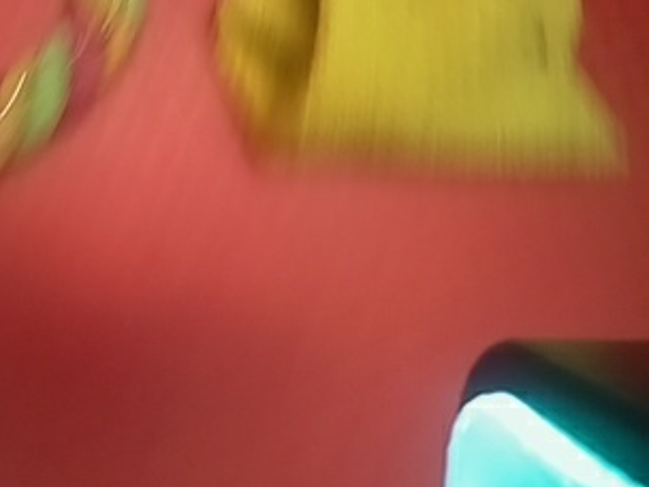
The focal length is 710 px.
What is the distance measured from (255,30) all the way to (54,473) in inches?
4.62

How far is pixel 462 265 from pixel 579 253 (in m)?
0.034

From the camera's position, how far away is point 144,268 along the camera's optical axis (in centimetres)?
16.8

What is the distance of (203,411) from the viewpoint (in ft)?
0.578

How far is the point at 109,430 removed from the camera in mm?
169

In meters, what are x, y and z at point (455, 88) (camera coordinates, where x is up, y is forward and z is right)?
(0.038, 0.183, 0.033)

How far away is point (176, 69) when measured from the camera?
0.545ft

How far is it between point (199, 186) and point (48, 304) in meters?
0.046

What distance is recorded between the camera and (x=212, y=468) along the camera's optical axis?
178 millimetres

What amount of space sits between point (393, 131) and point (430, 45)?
0.023 m

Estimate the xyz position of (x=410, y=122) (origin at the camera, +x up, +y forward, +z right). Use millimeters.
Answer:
(29, 179, 21)

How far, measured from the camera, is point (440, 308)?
0.195 m

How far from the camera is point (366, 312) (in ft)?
0.617

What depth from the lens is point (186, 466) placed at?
176 millimetres

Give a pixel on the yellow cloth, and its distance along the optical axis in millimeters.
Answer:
(423, 24), 177 millimeters
